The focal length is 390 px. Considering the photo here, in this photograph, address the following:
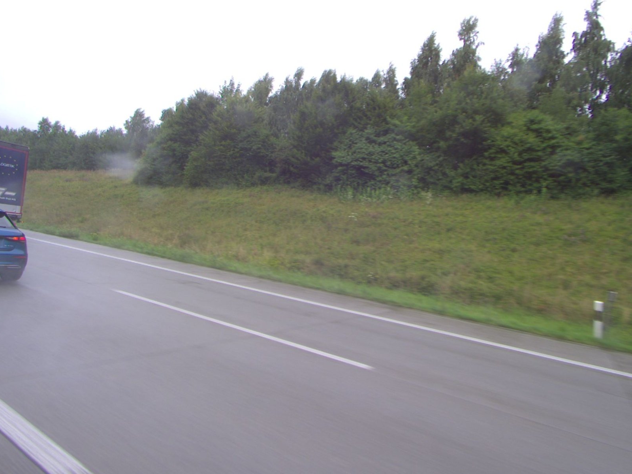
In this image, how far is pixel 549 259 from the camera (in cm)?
1557

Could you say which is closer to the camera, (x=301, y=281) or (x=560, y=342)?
(x=560, y=342)

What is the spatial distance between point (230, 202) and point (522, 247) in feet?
67.8

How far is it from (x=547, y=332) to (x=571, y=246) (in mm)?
8639

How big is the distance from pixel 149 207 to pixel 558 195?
98.0 ft

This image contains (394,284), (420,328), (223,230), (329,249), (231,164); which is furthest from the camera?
(231,164)

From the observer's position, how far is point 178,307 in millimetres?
7401

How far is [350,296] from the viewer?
12.8m

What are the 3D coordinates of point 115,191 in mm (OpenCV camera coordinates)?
(-19874, -4367, 39946)

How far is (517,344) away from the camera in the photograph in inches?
310

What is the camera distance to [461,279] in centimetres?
1466

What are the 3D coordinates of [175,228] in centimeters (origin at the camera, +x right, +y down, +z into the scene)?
(-935, -54, 2650)

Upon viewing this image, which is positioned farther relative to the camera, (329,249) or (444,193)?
(444,193)

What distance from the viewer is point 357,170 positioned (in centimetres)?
2723

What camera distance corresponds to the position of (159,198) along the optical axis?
34607 millimetres

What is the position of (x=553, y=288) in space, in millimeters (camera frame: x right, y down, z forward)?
(8671, 1800, 13774)

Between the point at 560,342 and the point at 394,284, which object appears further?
the point at 394,284

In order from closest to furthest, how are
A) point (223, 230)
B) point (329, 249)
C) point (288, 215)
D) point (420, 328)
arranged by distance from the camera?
point (420, 328) → point (329, 249) → point (223, 230) → point (288, 215)

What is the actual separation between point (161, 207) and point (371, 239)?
67.0ft

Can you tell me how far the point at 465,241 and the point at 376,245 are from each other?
4.22m

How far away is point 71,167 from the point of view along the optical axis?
18648mm

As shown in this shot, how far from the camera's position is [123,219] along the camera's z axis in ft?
99.4

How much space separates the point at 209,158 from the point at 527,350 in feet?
109
